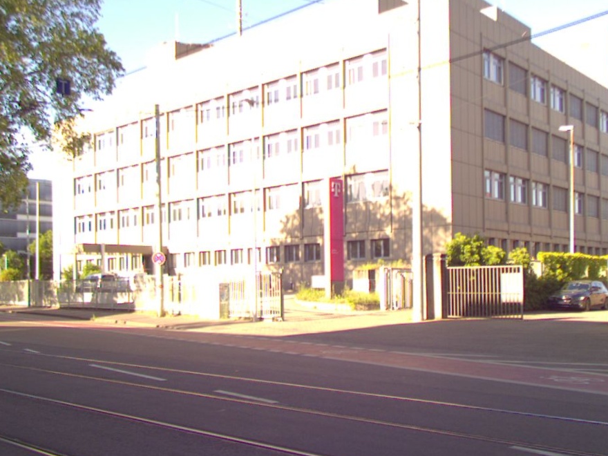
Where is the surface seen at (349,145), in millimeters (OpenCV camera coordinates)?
(3738, -6490, 56809)

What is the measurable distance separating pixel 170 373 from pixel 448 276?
54.2ft

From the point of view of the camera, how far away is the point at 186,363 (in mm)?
13510

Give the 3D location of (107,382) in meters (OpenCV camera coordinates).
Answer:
(-3.12, 2.38, 10.76)

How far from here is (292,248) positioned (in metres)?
60.5

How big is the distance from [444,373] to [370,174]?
1750 inches

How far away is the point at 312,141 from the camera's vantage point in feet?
196

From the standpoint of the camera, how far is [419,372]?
38.5 ft

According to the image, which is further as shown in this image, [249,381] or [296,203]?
[296,203]

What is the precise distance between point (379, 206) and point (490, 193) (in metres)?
9.01

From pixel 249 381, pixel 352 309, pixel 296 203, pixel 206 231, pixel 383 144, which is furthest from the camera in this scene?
pixel 206 231

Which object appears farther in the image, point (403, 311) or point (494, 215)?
point (494, 215)

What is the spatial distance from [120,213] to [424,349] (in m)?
66.5

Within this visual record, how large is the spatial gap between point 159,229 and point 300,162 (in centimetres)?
2076

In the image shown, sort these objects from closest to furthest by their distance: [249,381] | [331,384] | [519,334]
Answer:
[331,384]
[249,381]
[519,334]

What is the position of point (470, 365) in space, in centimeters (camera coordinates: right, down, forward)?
(313, 253, 1286)

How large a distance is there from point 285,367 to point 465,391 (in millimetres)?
3976

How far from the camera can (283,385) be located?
33.7 feet

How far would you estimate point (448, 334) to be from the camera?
2045 centimetres

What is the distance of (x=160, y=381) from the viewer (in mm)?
10862

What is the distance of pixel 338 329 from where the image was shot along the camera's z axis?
23.4 meters

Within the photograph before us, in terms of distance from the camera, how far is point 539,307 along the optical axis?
3322 centimetres

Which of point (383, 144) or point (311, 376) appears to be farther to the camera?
point (383, 144)
